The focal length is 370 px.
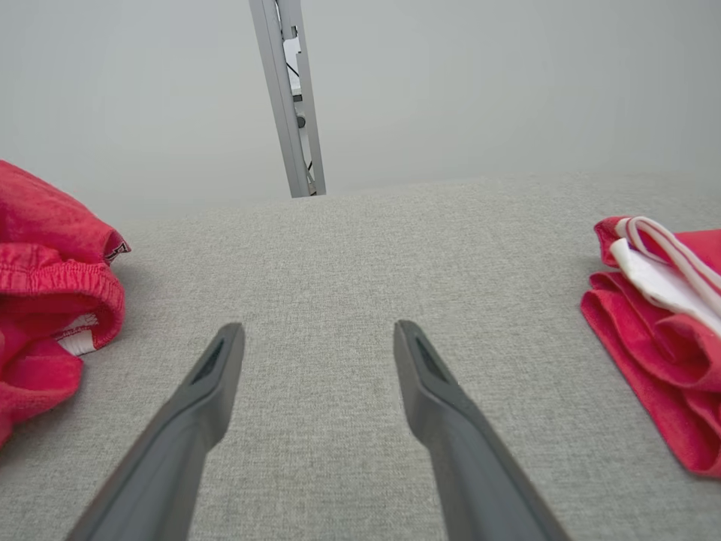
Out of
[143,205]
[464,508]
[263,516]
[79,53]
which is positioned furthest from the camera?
[143,205]

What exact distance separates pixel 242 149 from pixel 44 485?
54.3 centimetres

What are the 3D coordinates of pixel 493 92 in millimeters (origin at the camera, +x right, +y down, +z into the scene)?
(195, -263, 571)

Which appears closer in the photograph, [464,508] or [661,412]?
[464,508]

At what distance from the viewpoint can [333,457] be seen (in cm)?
15.4

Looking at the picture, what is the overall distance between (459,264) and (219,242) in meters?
0.191

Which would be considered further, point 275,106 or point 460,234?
point 275,106

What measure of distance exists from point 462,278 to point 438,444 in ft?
0.572

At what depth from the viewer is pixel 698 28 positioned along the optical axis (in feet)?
1.739

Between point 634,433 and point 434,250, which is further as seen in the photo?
point 434,250

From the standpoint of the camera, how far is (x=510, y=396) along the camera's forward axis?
0.576 ft

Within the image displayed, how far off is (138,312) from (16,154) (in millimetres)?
588

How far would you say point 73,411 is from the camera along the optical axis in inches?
6.81

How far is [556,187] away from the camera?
356 mm

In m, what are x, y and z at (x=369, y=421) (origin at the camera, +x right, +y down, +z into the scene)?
(0.004, 0.067, 0.167)

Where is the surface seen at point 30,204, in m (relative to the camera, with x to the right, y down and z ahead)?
(-0.182, -0.036, 0.179)

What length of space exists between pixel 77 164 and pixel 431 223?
2.039 feet

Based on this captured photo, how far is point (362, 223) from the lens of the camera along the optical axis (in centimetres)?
31.5

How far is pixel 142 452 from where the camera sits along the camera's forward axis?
0.061 meters

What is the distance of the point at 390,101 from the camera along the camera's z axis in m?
0.573

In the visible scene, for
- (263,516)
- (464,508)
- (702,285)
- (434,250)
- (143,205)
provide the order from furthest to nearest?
(143,205)
(434,250)
(702,285)
(263,516)
(464,508)

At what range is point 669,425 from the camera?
16.0 centimetres

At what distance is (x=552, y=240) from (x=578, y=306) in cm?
6.9
